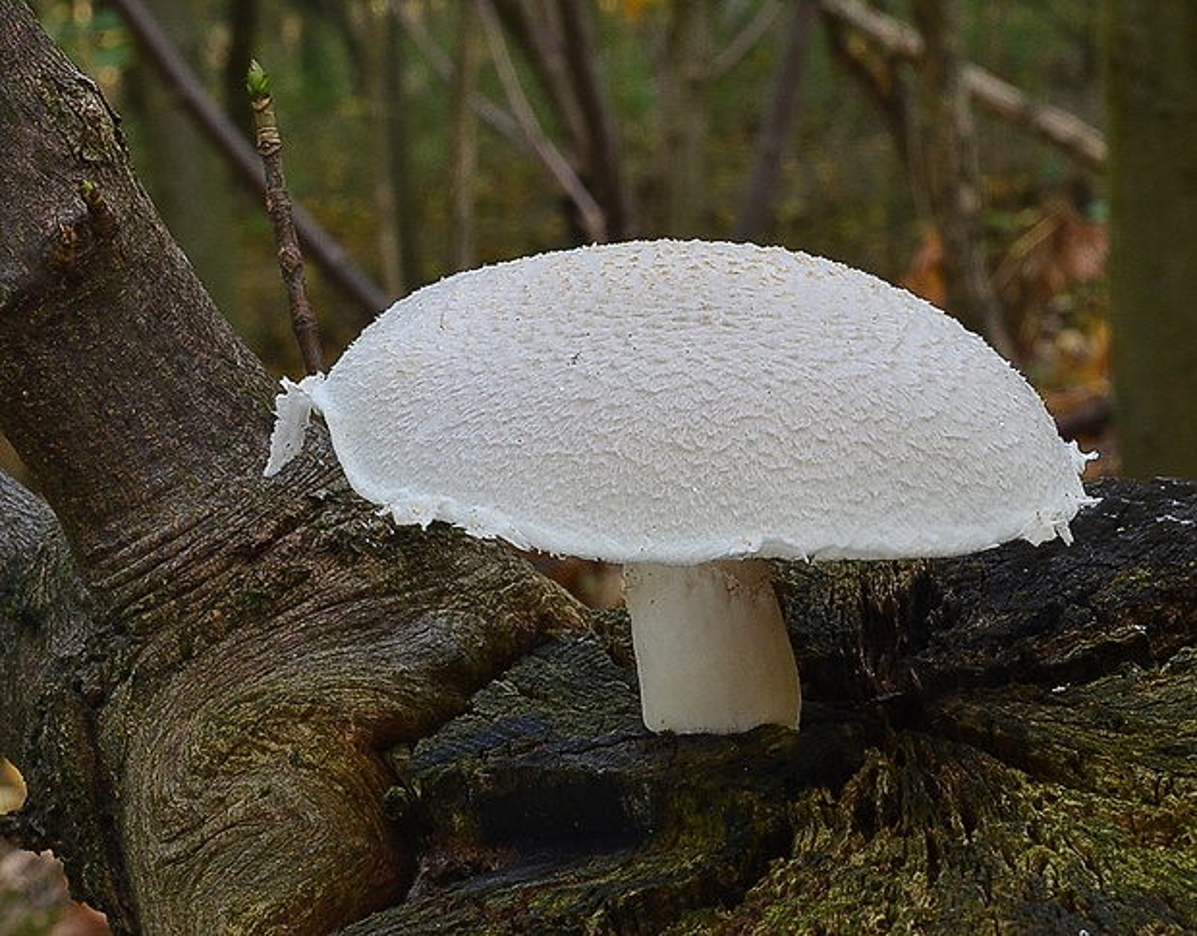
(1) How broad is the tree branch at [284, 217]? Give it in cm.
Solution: around 0.3 cm
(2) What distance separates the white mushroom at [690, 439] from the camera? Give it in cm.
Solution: around 25.9 cm
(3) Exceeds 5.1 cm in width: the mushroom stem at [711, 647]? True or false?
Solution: false
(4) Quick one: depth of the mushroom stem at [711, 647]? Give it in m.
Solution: around 0.301 m
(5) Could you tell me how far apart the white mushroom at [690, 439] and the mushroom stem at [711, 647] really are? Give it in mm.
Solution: around 52 mm
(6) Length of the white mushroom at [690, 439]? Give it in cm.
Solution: around 10.9 cm
